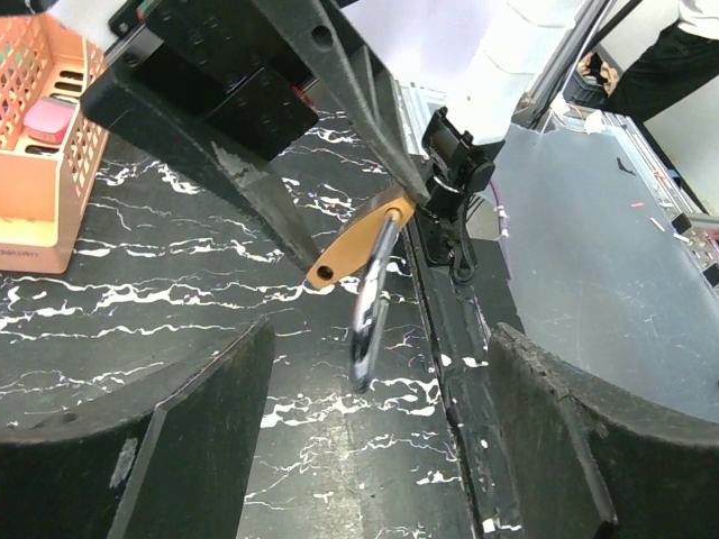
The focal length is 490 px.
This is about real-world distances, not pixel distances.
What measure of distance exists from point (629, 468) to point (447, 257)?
55.8cm

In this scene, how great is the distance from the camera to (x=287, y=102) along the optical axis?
0.798 ft

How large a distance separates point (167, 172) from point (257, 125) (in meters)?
0.381

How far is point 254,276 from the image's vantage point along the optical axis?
52.7 centimetres

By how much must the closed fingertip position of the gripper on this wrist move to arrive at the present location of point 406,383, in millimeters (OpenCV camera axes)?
(43, 98, 346)

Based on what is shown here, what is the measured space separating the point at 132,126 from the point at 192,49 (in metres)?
0.039

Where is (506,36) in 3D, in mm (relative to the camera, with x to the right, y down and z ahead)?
(138, -220, 451)

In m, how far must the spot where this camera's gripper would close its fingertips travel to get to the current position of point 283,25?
0.124

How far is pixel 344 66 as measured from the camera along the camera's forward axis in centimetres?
19.6

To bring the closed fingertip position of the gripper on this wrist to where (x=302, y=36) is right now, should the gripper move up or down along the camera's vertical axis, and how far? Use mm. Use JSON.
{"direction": "up", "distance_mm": 110}

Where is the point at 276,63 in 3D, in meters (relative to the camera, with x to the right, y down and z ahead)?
(-0.038, -0.096, 0.230)

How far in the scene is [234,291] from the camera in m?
0.510

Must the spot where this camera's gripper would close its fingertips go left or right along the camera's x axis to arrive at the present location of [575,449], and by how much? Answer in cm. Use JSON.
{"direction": "right", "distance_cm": 3.1}

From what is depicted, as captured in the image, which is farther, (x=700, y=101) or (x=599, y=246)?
(x=700, y=101)

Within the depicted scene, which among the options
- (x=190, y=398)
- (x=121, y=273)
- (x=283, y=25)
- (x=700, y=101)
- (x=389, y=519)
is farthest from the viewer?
(x=700, y=101)

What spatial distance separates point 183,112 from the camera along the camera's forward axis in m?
0.217

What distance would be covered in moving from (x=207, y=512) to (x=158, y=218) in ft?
1.615

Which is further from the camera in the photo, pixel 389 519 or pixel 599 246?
pixel 599 246

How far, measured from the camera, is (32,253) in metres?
0.445

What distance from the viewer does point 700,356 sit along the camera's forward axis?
0.638 meters

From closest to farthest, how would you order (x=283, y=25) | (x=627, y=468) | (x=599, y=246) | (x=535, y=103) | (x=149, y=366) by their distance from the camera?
1. (x=627, y=468)
2. (x=283, y=25)
3. (x=149, y=366)
4. (x=599, y=246)
5. (x=535, y=103)

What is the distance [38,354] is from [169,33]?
347 mm

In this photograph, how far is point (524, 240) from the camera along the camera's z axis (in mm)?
681

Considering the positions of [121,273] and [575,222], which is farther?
[575,222]

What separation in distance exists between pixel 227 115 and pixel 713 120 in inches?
108.75

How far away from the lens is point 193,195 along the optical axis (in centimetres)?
57.1

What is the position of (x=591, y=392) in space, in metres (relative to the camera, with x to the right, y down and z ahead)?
(0.043, 0.023, 0.088)
